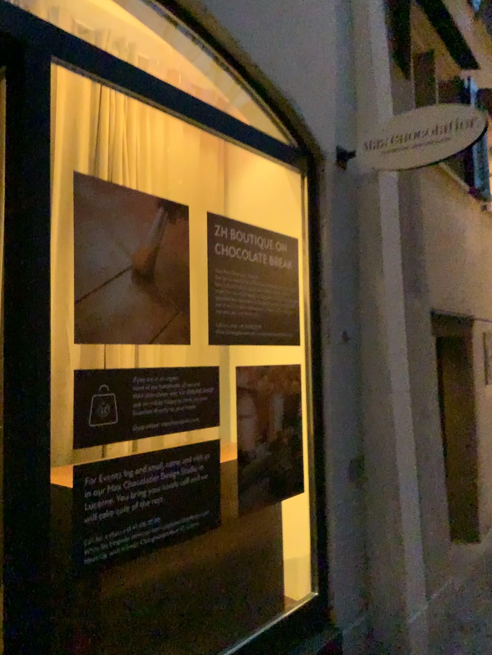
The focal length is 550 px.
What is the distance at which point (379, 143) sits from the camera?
270 centimetres

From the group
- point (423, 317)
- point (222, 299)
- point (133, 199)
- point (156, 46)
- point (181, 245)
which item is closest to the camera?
point (133, 199)

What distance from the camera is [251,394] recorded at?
7.47 feet

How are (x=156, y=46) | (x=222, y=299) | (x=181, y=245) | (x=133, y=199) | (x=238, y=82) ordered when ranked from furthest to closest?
(x=156, y=46) → (x=238, y=82) → (x=222, y=299) → (x=181, y=245) → (x=133, y=199)

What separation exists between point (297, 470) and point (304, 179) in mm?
1414

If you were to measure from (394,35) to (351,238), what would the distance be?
53.6 inches

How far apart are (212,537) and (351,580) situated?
3.29 ft

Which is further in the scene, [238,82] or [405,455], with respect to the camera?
[405,455]

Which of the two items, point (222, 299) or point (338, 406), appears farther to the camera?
point (338, 406)

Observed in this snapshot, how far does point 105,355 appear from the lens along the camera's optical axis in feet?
6.68

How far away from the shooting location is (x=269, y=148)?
8.13ft

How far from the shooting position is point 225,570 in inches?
85.6

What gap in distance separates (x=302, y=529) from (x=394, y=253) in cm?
156

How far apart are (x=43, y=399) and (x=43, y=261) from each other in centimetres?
39

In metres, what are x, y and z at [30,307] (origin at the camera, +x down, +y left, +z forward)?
(-0.04, 0.60, 1.54)

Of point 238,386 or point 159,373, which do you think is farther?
point 238,386

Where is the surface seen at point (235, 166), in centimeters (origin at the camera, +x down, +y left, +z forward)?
(-90, 5, 320)

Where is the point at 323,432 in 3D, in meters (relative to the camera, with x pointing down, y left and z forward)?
(0.55, -0.38, 2.66)

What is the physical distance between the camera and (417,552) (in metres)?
2.94

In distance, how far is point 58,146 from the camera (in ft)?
7.18

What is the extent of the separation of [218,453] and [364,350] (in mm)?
1145

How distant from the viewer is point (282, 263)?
99.0 inches

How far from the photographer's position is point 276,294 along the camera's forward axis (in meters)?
2.48
